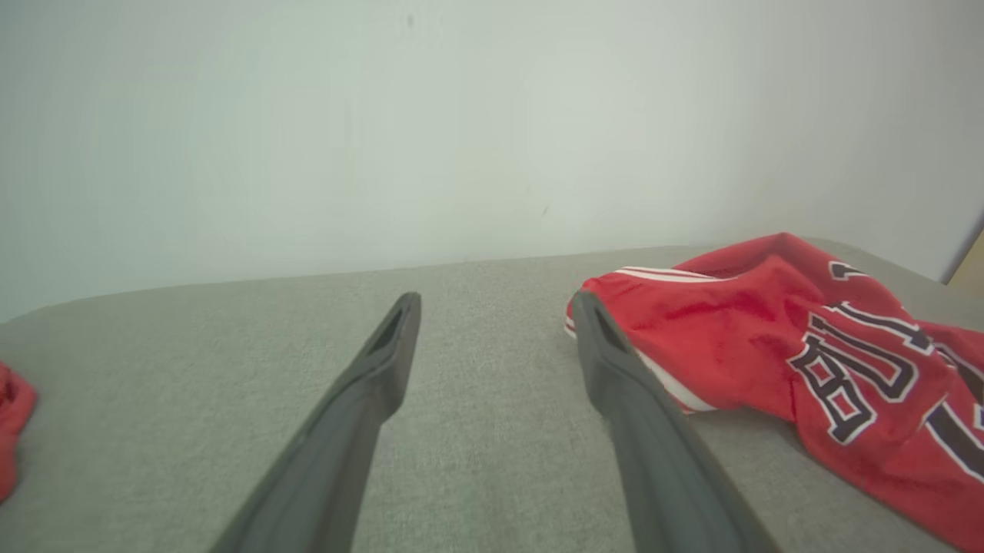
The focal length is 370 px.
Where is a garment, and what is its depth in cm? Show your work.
Position in the image: (766, 331)
Opposite edges: (783, 418), (857, 269)
Size in the image = sqrt((857 - 783)**2 + (418 - 269)**2) = 166 px
Actual size ~ 10.1 cm
Depth = focal length * actual size / size in the image = 370 * 10.1 / 166 = 22.5 cm
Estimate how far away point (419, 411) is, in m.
0.222
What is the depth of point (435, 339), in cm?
28.3
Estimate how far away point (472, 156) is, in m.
0.507
